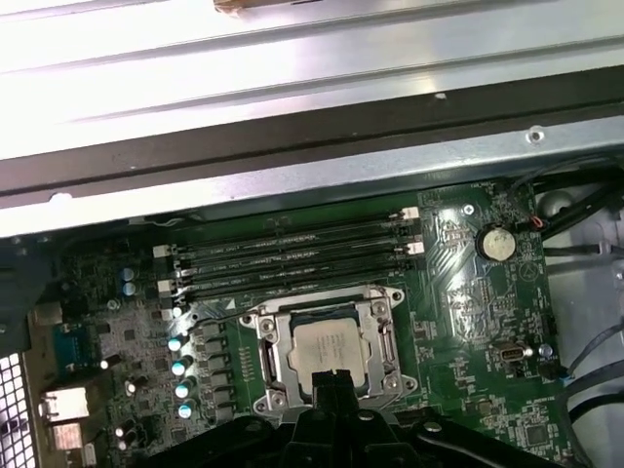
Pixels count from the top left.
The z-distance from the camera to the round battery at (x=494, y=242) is 23 cm.
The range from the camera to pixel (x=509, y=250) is 23 cm.
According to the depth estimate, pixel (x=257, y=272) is 24 cm from the camera.
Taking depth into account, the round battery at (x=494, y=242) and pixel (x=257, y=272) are 15 cm apart.
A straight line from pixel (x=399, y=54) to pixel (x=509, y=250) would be 15 cm long.
